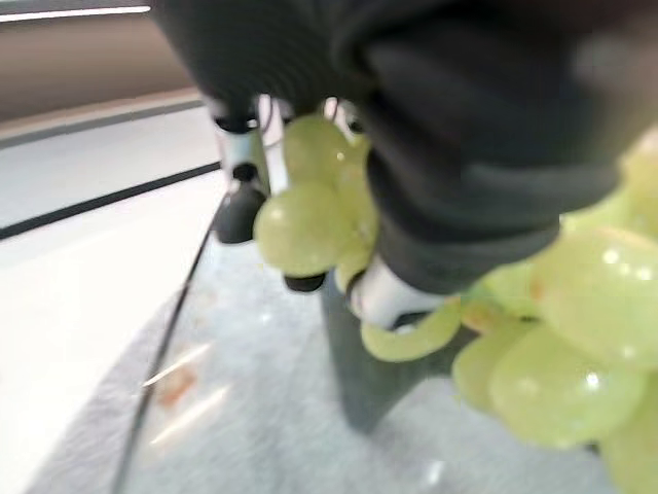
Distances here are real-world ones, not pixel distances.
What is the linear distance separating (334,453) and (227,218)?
109 mm

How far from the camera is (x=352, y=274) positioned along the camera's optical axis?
3.72 inches

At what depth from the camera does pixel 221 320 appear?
189mm

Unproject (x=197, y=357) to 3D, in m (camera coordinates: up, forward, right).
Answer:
(-0.050, 0.172, -0.075)

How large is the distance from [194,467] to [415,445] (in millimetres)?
92

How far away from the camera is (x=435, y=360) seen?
5.80 inches

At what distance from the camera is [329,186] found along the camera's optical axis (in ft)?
0.304

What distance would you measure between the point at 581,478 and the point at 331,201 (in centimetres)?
14.8

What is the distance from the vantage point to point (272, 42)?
0.052 metres

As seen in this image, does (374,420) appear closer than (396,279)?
No

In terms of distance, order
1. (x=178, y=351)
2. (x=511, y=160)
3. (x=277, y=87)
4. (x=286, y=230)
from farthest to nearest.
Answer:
(x=178, y=351) > (x=286, y=230) > (x=277, y=87) > (x=511, y=160)

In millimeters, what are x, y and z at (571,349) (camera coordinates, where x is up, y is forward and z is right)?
(-18, 70, 51)

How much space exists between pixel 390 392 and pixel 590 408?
0.082 m

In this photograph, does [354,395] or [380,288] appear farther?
[354,395]

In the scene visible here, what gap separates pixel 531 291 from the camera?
7.9 cm

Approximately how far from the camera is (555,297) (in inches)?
2.79

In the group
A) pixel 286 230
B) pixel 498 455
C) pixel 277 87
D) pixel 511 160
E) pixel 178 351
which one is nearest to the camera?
pixel 511 160

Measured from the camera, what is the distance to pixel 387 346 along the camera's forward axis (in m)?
0.099

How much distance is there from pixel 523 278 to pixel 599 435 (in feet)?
0.120

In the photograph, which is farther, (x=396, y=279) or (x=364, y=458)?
(x=364, y=458)

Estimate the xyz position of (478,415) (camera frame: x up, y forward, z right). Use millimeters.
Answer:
(-61, 130, 57)

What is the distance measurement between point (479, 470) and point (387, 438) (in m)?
0.037

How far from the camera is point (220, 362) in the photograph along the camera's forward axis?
170 millimetres
